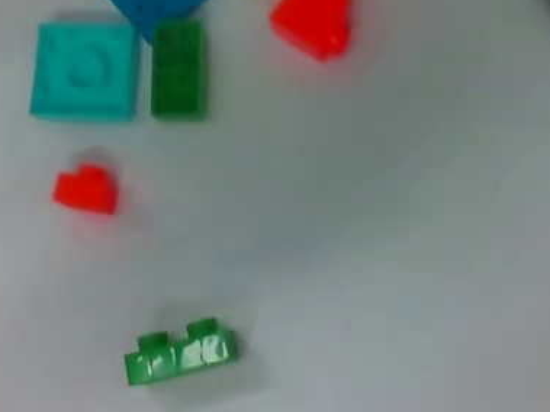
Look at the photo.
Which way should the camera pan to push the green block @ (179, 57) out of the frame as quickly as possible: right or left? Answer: Right.
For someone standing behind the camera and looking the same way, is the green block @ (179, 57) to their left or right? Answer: Left.
